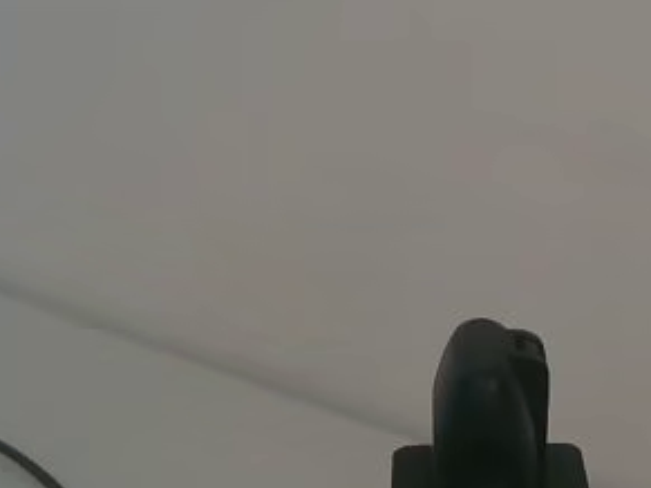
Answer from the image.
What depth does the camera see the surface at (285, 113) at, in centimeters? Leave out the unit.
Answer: 41.6
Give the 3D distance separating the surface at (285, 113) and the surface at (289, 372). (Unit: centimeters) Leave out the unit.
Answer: 14.7
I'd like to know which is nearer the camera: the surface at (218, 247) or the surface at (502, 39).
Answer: surface at (502, 39)
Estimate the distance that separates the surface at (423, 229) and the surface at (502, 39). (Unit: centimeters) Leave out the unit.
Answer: 9.7
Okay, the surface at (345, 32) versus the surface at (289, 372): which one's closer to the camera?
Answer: surface at (345, 32)
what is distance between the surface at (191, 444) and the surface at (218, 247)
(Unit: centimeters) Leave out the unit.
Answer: 10.5
